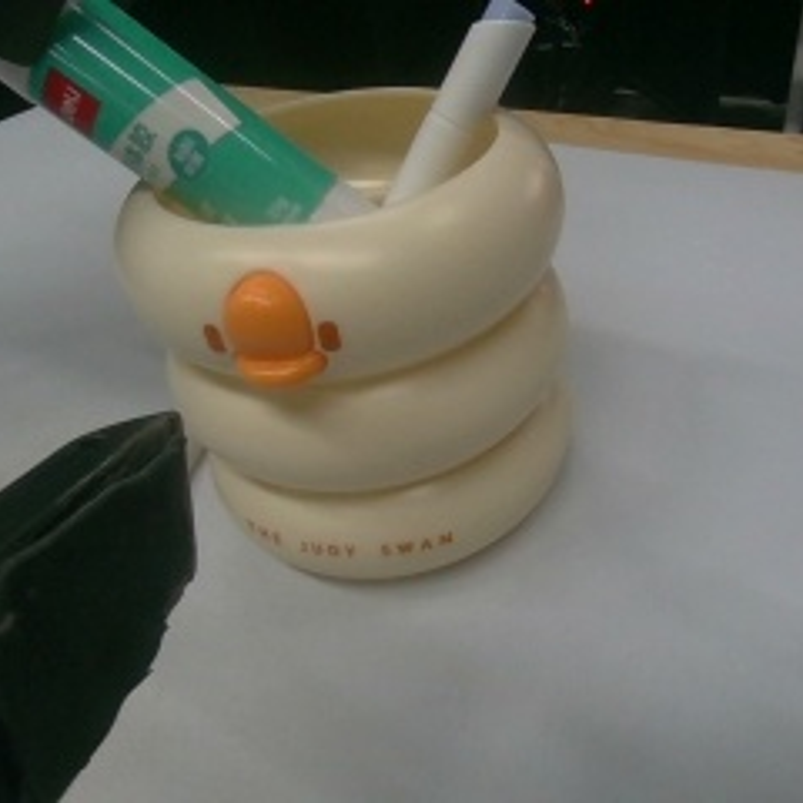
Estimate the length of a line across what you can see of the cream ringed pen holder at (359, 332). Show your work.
Actual size ≈ 9.4 cm
Edge pixels: (175, 402), (565, 321)
Apparent size = √((565 − 175)² + (402 − 321)²) = 398 px
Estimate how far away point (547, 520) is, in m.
0.203
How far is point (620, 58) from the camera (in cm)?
186.1
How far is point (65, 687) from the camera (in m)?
0.062
